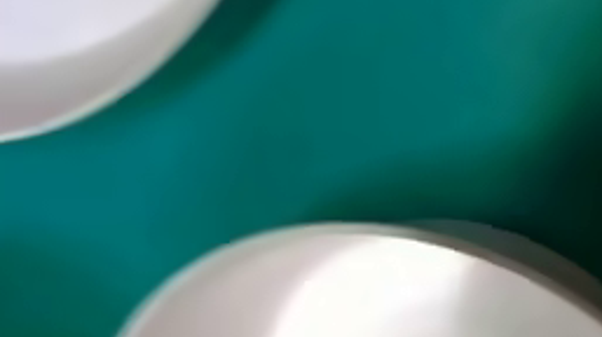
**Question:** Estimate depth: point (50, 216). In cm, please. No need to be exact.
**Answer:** 21 centimetres

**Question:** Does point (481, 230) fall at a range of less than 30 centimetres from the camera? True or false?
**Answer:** True

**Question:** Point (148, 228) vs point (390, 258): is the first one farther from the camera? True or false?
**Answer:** True

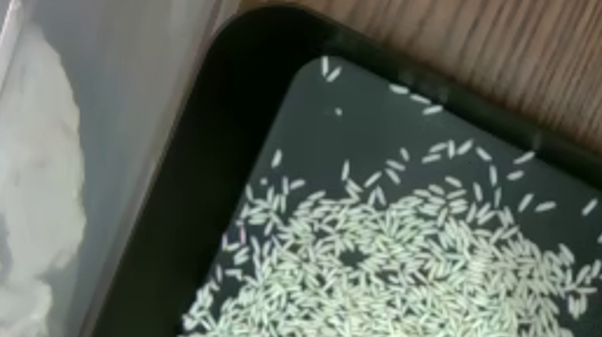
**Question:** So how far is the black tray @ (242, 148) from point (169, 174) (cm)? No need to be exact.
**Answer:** 3 centimetres

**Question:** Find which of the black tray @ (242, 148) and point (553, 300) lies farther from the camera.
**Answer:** The black tray @ (242, 148)

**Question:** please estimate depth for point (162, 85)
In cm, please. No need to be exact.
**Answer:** 29 centimetres

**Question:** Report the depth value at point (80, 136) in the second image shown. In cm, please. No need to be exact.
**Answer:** 29 centimetres

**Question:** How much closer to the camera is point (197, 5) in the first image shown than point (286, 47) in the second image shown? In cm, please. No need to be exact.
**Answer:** 10 centimetres

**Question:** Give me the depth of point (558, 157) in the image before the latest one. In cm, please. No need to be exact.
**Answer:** 14 centimetres

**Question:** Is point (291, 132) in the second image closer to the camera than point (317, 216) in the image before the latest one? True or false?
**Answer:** False

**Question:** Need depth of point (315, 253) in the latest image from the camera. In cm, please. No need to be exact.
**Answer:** 27 centimetres

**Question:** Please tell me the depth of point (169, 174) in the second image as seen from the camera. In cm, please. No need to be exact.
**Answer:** 26 centimetres

